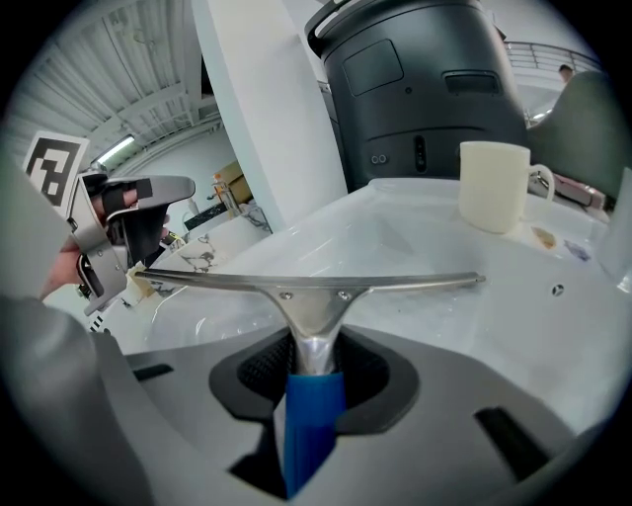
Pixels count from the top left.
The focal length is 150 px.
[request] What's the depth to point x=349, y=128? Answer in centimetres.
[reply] 37.4 centimeters
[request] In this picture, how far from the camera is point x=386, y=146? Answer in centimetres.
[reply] 32.8 centimeters
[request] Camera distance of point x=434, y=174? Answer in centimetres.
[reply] 27.8 centimeters
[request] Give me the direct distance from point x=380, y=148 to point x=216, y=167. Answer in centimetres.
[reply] 389.9 centimeters
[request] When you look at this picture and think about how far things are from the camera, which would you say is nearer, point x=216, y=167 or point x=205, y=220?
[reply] point x=205, y=220
